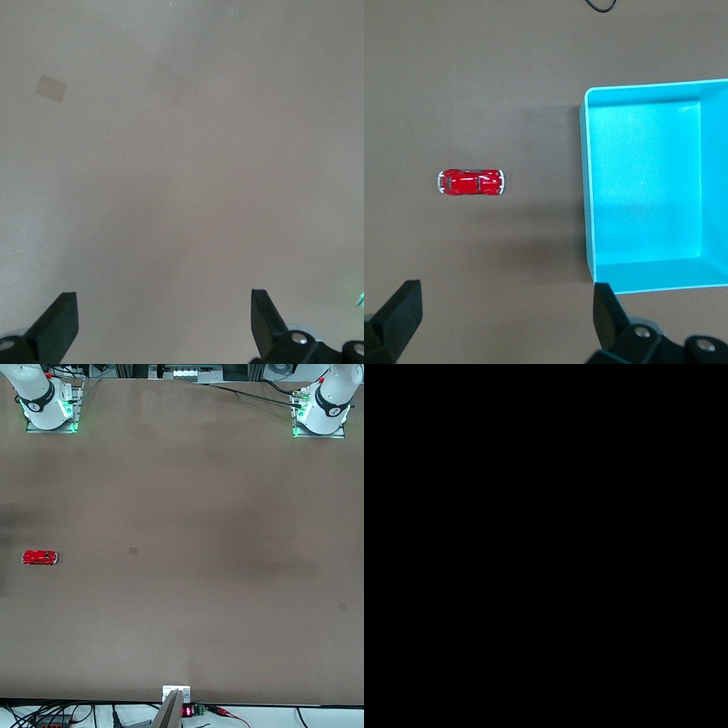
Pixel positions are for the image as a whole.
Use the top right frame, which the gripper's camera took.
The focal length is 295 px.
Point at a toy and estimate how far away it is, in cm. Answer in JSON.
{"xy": [472, 182], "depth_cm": 51.6}
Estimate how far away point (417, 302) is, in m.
0.146
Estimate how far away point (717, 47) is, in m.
0.522
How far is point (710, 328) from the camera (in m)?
0.570
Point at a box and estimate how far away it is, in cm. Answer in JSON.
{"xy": [723, 182], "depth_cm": 48.5}
